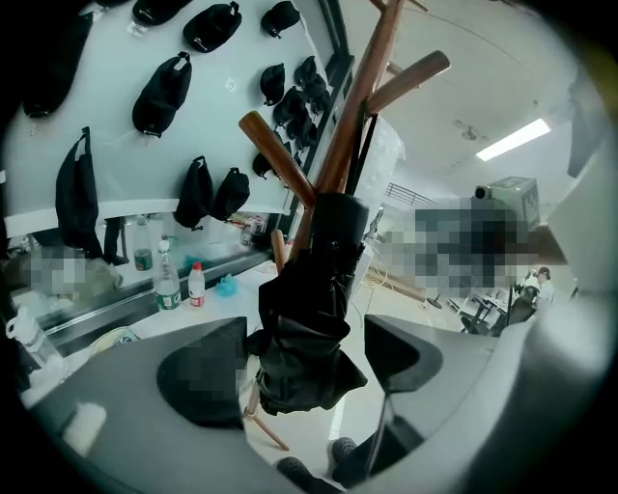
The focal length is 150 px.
What's the z-distance of the folded black umbrella at (x=307, y=328) from the camera? (in millimetres)
Estimated at 89 millimeters.
Say which is more distant from the camera: the surface at (x=335, y=277) or the surface at (x=342, y=128).
I'd go with the surface at (x=342, y=128).
Distance of the surface at (x=392, y=283) from camera < 1000 millimeters? (Y/N)
N
If you measured from the camera, how much farther would the surface at (x=264, y=225) be than the surface at (x=345, y=285)? (in millimetres)
The surface at (x=264, y=225) sits 1204 millimeters further back.
